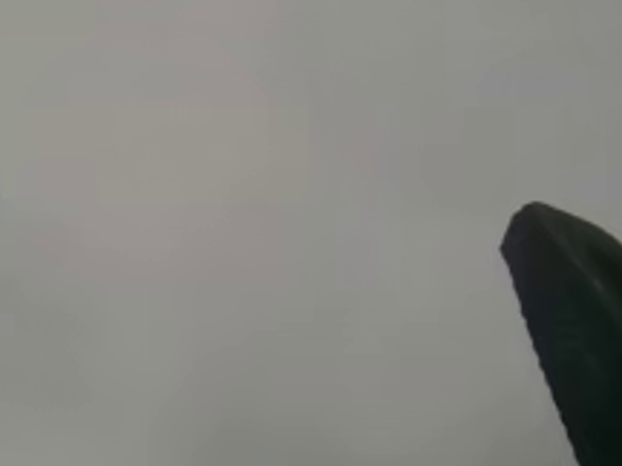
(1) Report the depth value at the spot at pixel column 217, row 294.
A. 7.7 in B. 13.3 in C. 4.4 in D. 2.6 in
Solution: B
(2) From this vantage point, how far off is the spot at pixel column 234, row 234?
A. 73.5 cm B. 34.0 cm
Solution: B
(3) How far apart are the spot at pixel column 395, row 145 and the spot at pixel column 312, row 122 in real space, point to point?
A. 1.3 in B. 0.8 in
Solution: A
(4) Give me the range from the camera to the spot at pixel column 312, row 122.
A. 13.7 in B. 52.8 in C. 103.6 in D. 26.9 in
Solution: A
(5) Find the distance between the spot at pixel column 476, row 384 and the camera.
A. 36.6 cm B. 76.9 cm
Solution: A
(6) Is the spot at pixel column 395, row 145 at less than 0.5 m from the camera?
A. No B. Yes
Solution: B
